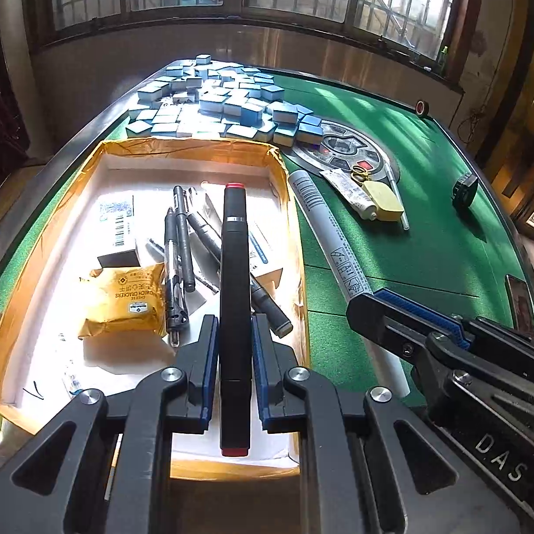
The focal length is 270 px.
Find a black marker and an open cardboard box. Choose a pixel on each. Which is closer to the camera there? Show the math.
Black marker: pixel (235, 250), depth ≈ 13.7 cm
Open cardboard box: pixel (186, 145), depth ≈ 30.9 cm
Compare the depths: 13.7 < 30.9
Answer: black marker
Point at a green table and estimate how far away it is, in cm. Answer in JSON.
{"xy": [422, 250], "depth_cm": 28.6}
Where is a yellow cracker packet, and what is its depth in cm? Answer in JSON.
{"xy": [124, 302], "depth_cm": 17.5}
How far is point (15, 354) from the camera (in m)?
0.154
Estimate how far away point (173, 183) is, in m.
0.309
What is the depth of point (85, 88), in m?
1.368
